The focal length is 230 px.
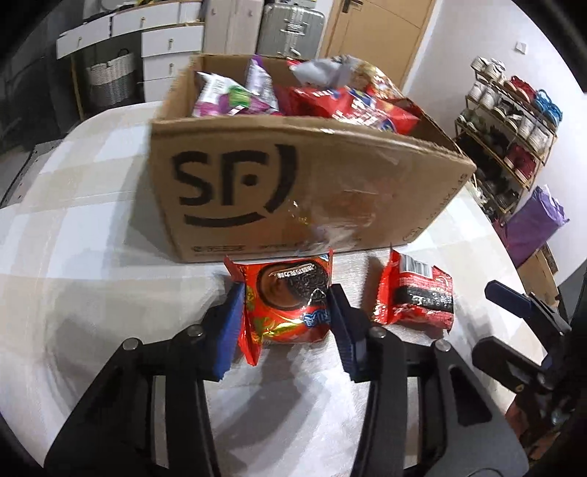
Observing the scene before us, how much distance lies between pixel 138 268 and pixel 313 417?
162 mm

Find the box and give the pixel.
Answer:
[294, 183]

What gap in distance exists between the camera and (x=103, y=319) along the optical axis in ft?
0.372

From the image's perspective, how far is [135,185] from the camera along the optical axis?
0.646ft

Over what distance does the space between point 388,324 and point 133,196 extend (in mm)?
255

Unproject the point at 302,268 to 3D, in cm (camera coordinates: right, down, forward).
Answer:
(0.8, 2.1, 12.9)

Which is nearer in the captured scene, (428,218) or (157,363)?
(157,363)

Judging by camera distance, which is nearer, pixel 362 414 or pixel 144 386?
pixel 144 386

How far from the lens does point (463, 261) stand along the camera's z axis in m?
0.219

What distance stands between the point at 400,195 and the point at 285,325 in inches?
4.10

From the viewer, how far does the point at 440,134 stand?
0.482 ft

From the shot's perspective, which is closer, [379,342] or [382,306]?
[379,342]

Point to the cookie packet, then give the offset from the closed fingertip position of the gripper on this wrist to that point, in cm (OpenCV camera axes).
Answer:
(288, 301), offset (0.1, 0.2, -1.4)

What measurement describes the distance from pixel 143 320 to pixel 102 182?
0.587 feet

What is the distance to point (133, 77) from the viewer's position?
0.978m

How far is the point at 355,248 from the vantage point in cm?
18.4

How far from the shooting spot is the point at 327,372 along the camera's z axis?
0.411 ft

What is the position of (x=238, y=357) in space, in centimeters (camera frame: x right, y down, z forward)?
(-3.1, 7.7, 12.2)

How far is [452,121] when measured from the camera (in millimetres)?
1659
